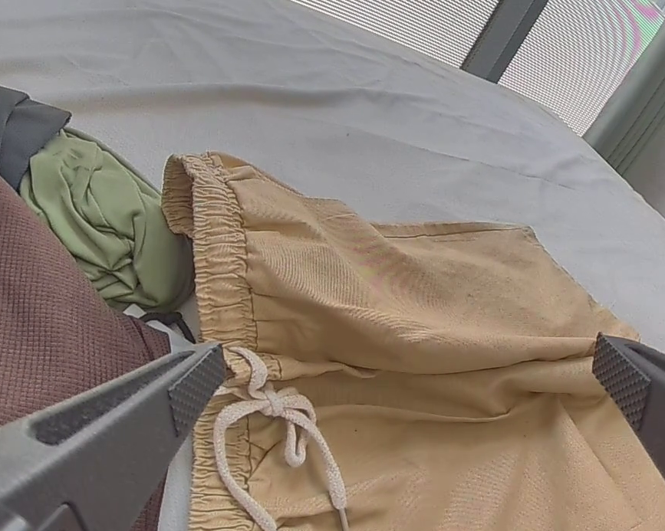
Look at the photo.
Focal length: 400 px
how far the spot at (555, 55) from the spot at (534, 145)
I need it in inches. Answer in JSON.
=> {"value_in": 29.8}
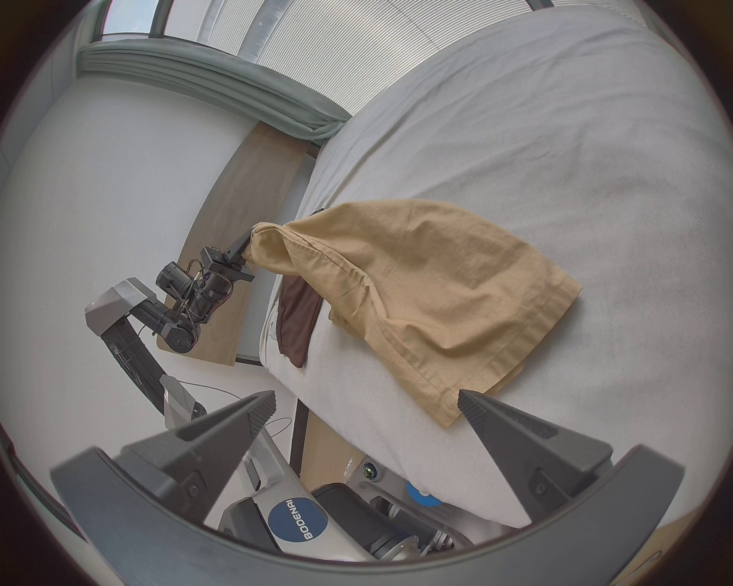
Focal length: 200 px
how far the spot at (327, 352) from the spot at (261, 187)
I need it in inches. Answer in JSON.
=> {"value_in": 41.2}
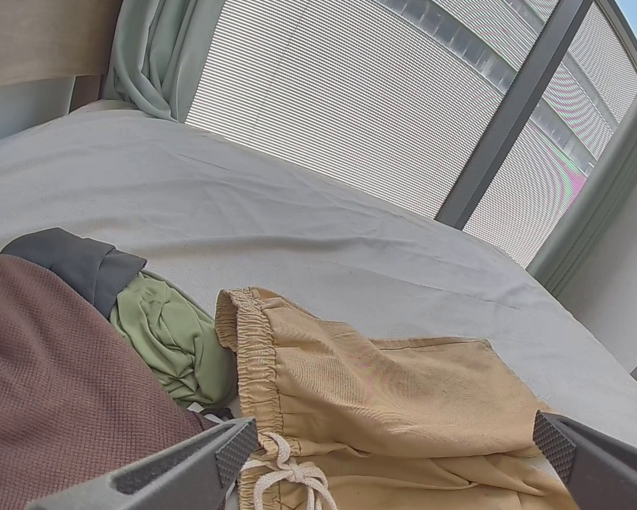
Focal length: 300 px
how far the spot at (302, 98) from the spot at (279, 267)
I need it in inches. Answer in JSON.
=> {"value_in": 36.0}
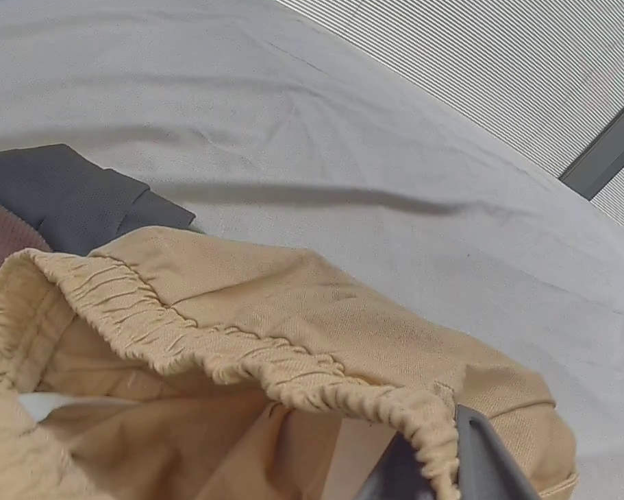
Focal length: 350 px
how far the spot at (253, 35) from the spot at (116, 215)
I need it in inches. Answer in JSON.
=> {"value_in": 21.5}
